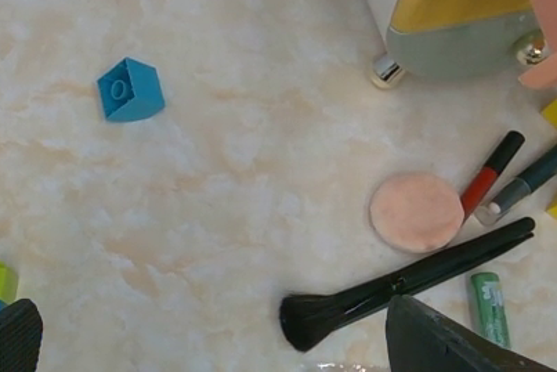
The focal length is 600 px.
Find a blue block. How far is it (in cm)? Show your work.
Pixel: (127, 85)
Opposite edges: (122, 61), (137, 119)
Span in pixels = sqrt((137 - 122)^2 + (119 - 61)^2) = 60 px
Real span ≈ 3.9 cm
Depth = focal length * real span / span in pixels = 600 * 3.9 / 60 = 39.0 cm
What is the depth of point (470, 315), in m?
0.392
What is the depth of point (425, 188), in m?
0.402
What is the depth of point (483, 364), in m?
0.098
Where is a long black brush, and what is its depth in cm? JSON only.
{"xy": [314, 315], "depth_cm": 37.0}
